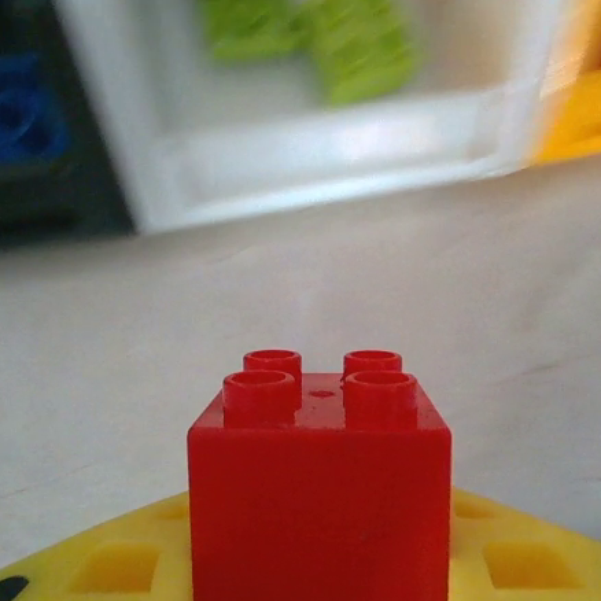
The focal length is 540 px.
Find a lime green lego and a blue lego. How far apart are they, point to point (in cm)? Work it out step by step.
Lime green lego: pixel (365, 54), depth ≈ 17.8 cm
Blue lego: pixel (4, 120), depth ≈ 16.0 cm
Gap across the image ≈ 11.4 cm
Depth gap = 17.8 - 16.0 = 1.8 cm
Total distance = √(gap across the image² + depth gap²) = √(11.4² + 1.8²) = 11.5 cm
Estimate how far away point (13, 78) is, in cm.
16.0
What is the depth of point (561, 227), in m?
0.20
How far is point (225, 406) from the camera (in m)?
0.06
